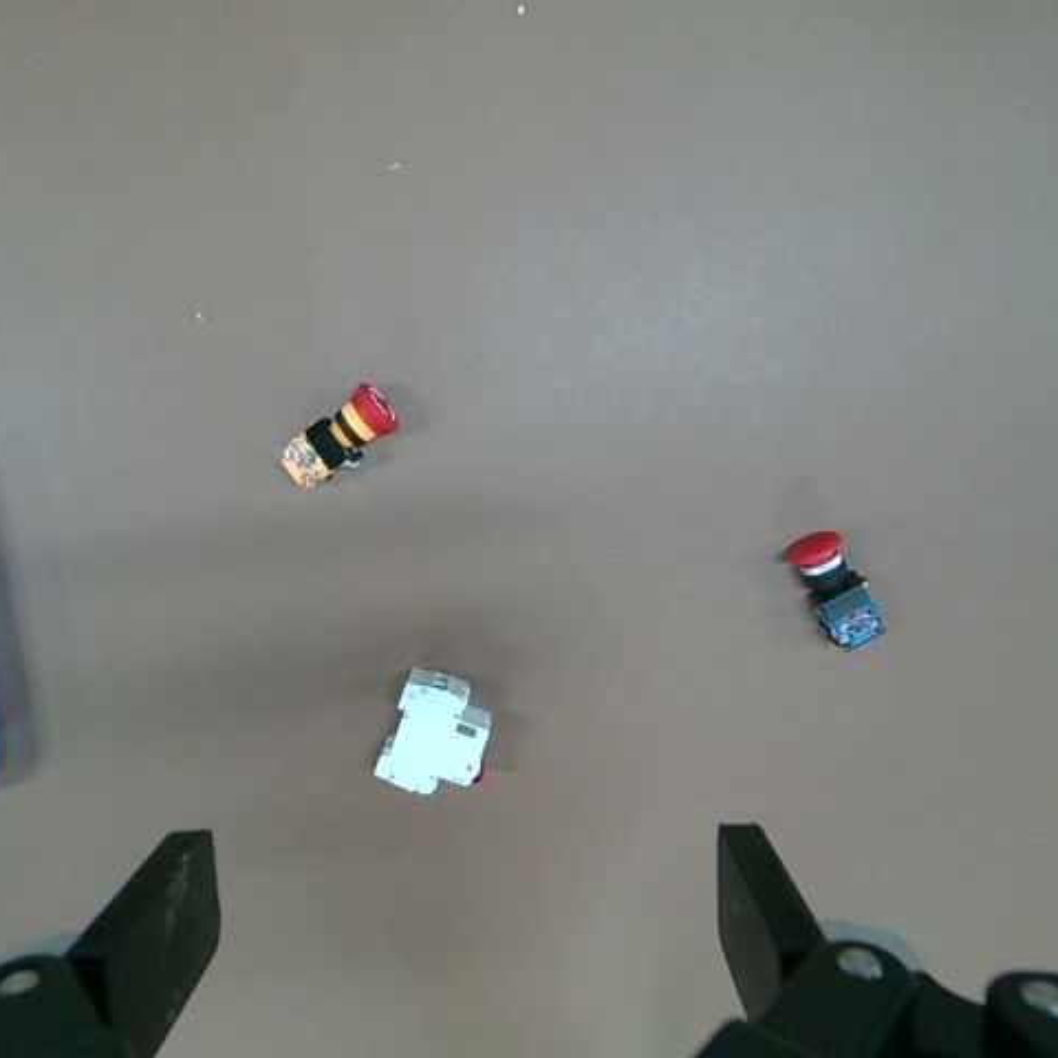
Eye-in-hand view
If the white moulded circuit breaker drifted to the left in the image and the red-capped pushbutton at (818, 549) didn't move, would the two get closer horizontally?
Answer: no
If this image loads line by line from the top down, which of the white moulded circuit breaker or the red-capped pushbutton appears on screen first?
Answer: the red-capped pushbutton
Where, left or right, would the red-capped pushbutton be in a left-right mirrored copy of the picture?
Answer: left
